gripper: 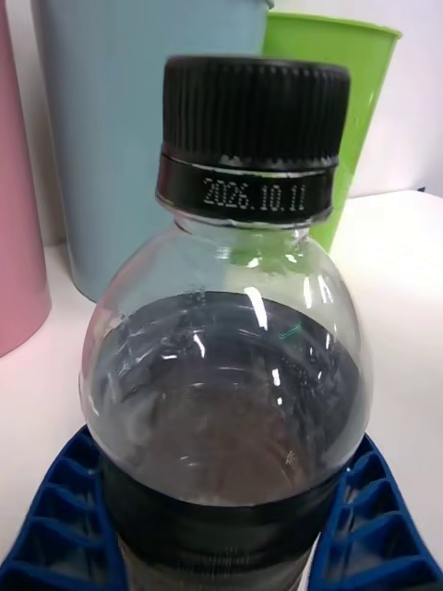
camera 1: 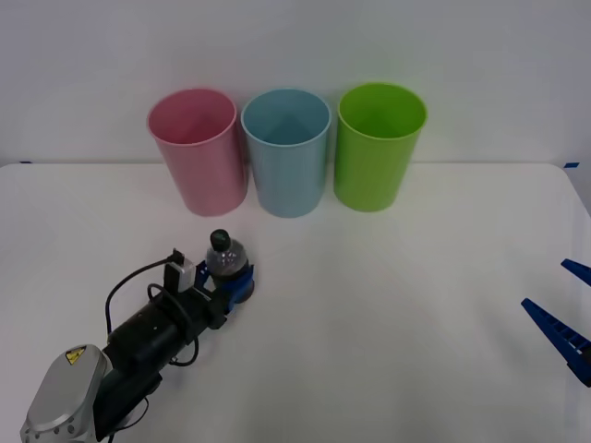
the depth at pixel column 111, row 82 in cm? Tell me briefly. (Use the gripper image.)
21.3 cm.

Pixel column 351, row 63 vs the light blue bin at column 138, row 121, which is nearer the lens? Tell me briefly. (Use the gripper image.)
Pretty sure it's the light blue bin at column 138, row 121.

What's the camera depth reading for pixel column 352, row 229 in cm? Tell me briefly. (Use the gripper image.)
Estimated at 52.2 cm.

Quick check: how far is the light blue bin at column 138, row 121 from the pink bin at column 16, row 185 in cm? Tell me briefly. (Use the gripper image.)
About 8.4 cm.

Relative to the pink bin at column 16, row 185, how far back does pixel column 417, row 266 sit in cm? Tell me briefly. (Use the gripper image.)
About 21.9 cm further away.

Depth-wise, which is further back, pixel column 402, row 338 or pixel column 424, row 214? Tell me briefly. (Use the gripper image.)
It's pixel column 424, row 214.

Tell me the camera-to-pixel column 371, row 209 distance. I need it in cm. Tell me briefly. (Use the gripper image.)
Roughly 60.3 cm from the viewpoint.

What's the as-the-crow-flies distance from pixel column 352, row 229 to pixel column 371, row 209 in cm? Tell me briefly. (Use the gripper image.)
Best guess: 11.2 cm.

